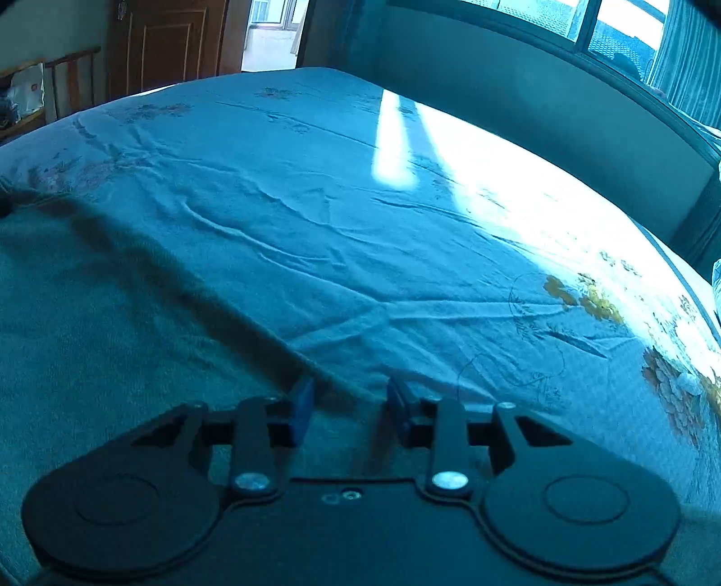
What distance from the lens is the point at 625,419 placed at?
7.06 inches

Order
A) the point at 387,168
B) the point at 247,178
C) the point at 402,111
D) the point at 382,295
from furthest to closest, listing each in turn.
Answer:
the point at 402,111, the point at 387,168, the point at 247,178, the point at 382,295

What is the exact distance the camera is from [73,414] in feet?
0.374

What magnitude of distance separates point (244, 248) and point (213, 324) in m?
0.071

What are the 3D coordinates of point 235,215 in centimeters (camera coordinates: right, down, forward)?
(-9.4, -7.4, 24.9)

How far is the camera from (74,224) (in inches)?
8.30

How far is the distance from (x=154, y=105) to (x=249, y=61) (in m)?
3.038

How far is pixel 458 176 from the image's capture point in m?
0.404

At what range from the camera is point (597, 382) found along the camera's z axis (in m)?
0.200

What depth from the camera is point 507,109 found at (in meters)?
1.017

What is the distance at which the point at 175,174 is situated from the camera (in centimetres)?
28.7

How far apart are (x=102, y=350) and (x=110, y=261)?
8.0 centimetres

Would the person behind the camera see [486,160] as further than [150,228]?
Yes

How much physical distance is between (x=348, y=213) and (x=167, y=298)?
16.4 cm

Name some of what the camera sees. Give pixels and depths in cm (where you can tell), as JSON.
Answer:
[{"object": "sheet", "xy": [518, 189], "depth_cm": 43.3}, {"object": "pants", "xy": [90, 325], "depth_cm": 15.2}, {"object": "chair", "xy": [72, 81]}]

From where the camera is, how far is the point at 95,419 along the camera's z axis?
116mm

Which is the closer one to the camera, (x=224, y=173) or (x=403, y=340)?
(x=403, y=340)

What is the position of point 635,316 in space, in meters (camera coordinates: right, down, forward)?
(0.318, 0.009, 0.280)
